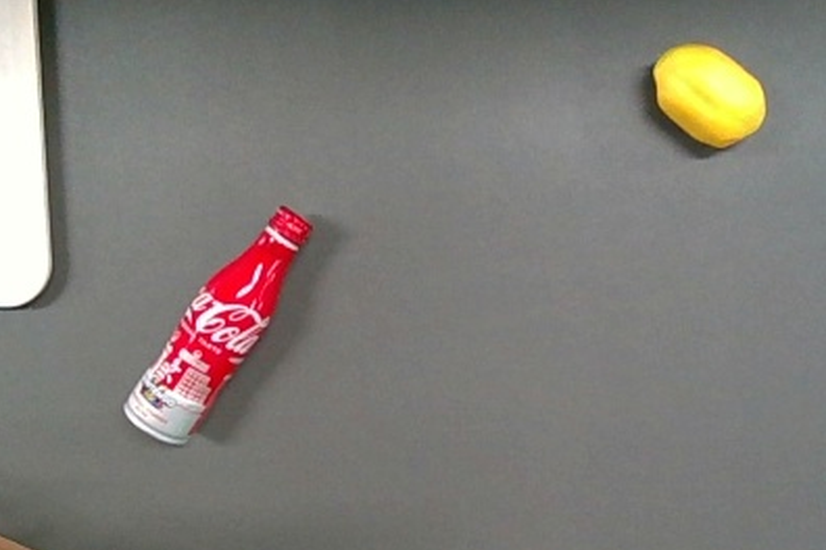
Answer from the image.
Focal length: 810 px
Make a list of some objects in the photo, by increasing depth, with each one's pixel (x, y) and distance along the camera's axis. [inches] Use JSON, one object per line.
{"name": "yellow lemon", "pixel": [718, 103], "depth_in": 21.0}
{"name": "red coca-cola bottle", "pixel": [213, 336], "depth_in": 21.9}

